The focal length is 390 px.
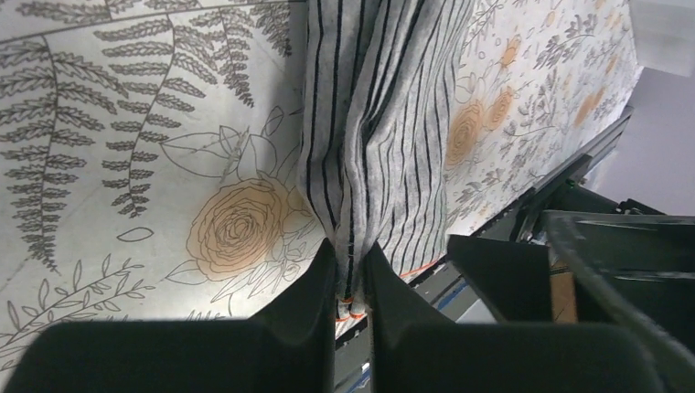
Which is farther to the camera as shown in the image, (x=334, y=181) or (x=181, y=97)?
(x=334, y=181)

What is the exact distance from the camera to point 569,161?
464 millimetres

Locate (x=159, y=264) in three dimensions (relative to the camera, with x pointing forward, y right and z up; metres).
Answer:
(0.123, -0.058, -0.021)

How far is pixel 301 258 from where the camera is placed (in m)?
0.17

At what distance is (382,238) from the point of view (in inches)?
5.93

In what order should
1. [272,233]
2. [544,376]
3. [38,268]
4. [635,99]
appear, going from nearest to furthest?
[544,376]
[38,268]
[272,233]
[635,99]

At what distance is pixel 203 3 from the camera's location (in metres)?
0.10

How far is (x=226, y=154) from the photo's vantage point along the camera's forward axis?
12.1 cm

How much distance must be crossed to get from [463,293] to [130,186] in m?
0.34

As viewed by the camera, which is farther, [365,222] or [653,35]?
[653,35]

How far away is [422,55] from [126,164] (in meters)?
0.10

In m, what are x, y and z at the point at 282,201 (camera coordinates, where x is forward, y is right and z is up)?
(0.148, -0.024, -0.002)

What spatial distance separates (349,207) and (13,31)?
0.09 m

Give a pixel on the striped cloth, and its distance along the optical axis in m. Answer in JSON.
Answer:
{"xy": [381, 108], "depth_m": 0.127}

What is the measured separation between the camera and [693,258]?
15.6 cm

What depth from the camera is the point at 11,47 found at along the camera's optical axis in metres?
0.08

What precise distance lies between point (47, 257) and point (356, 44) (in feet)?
0.33

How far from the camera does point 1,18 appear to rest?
0.07 m
